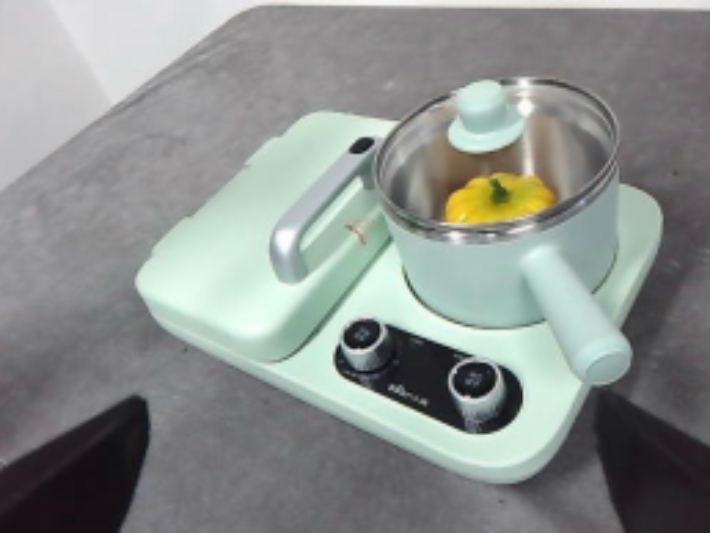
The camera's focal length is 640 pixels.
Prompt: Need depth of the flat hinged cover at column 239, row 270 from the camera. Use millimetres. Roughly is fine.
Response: 489

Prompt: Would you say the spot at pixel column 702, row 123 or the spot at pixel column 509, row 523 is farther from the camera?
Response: spot at pixel column 702, row 123

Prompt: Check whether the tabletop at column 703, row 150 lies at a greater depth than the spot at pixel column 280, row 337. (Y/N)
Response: Y

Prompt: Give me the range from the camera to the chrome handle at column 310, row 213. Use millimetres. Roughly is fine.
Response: 462

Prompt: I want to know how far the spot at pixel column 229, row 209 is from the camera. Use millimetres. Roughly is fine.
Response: 550

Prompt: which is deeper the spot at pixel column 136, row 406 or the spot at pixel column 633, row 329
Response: spot at pixel column 633, row 329

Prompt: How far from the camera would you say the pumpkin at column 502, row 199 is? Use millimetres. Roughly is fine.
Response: 420

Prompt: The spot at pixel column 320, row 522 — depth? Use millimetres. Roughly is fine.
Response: 426

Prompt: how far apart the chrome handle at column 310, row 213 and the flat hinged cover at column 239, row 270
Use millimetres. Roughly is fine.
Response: 74

